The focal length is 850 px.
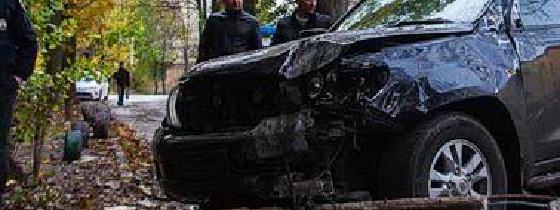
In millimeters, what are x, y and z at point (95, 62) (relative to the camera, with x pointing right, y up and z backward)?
(-1706, 395, -8154)

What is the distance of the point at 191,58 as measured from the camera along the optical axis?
68.7m

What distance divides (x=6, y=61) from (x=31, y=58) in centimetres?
20

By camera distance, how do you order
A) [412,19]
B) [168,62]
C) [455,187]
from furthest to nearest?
[168,62]
[412,19]
[455,187]

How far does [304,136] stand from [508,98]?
1242 millimetres

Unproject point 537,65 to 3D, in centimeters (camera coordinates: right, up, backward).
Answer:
(148, 23, -478)

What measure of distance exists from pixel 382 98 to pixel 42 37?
4650 millimetres

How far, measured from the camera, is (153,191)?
7538 mm

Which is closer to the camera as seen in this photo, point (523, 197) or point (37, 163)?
point (523, 197)

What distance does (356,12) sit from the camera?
606cm

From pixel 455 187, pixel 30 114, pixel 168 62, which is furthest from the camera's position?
pixel 168 62

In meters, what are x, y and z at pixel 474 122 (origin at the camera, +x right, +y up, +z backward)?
(1.04, -0.09, -4.43)

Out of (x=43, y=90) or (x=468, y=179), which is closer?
(x=468, y=179)

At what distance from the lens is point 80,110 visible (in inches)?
816

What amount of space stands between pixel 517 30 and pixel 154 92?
72.5m

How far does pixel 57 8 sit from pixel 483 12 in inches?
177

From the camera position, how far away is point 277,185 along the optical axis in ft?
13.9

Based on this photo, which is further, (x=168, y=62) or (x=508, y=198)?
(x=168, y=62)

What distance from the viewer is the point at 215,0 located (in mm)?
24223

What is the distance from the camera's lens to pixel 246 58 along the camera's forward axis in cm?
470

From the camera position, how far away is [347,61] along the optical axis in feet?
14.0

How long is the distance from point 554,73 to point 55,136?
25.5 feet

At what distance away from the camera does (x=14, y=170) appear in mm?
7806
